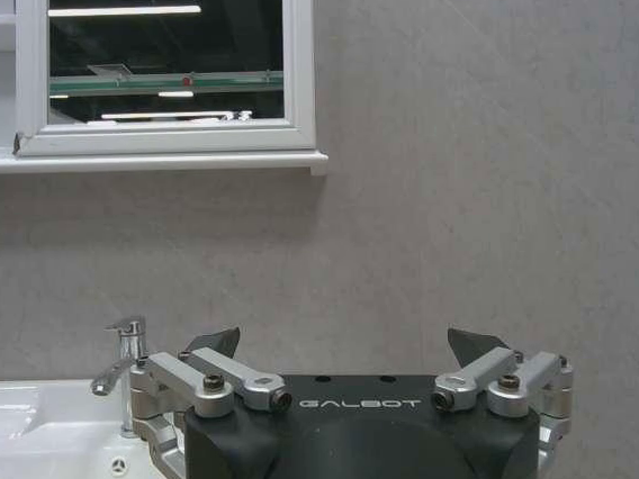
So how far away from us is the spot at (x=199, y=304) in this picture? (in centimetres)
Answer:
roughly 79.6 cm
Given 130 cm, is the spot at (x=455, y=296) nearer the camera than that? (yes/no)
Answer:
yes
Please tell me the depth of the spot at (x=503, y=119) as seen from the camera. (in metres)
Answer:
roughly 0.794 m
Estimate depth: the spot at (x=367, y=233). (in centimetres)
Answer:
roughly 79.4 cm
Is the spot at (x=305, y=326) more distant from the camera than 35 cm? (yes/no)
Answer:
yes
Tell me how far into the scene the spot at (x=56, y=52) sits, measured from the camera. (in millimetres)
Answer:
roughly 716 mm
